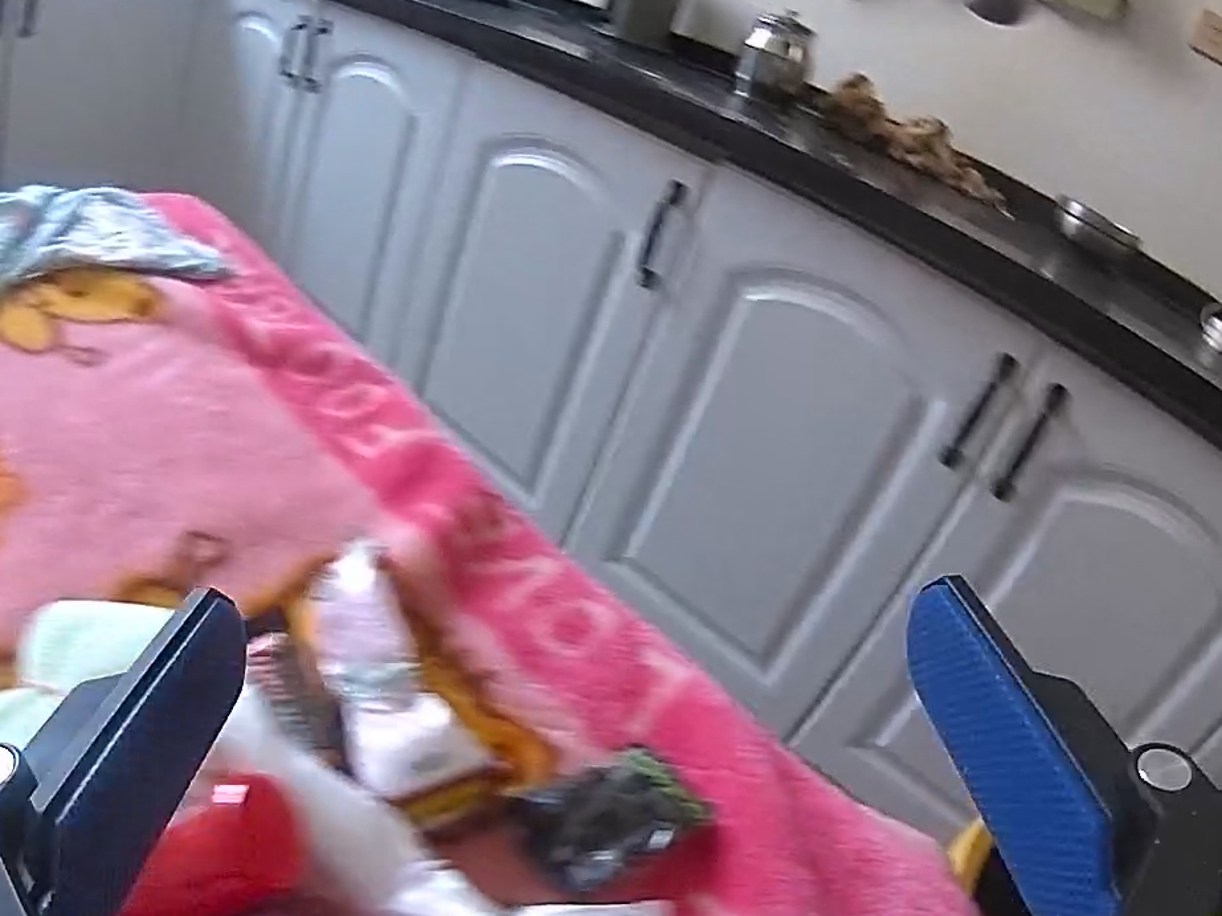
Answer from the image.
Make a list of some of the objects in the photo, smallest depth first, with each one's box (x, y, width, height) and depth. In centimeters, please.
white snack package: [307, 541, 186, 262], 26.1 cm
black plastic package: [508, 745, 206, 151], 27.1 cm
metal bowl: [1055, 196, 86, 70], 93.5 cm
silver metal kettle: [733, 11, 81, 91], 109.2 cm

